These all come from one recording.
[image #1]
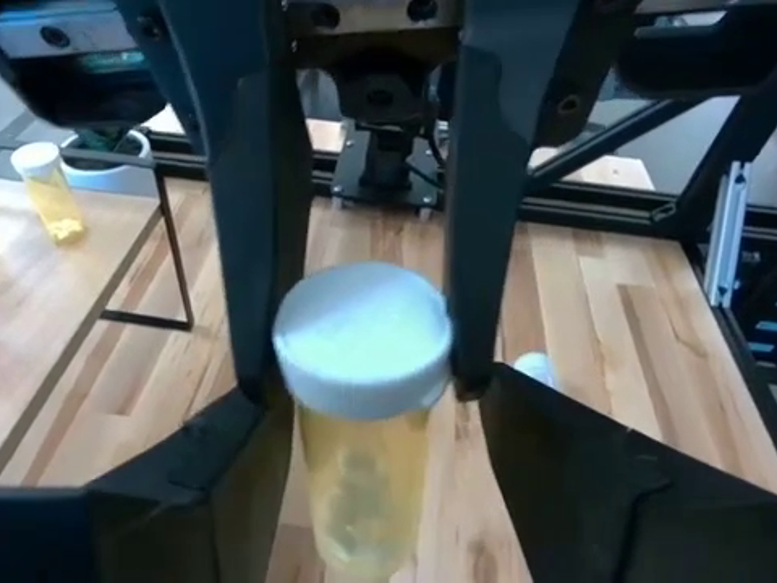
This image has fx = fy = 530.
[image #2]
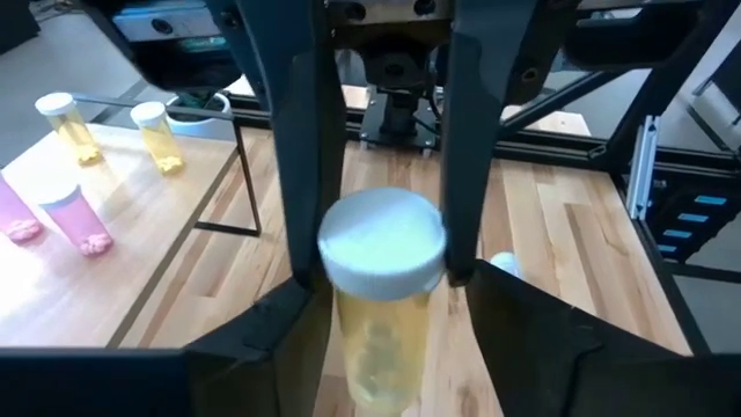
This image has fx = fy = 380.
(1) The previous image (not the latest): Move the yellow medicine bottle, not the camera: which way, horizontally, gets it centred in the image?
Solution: right
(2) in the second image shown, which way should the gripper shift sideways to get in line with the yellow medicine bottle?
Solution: left
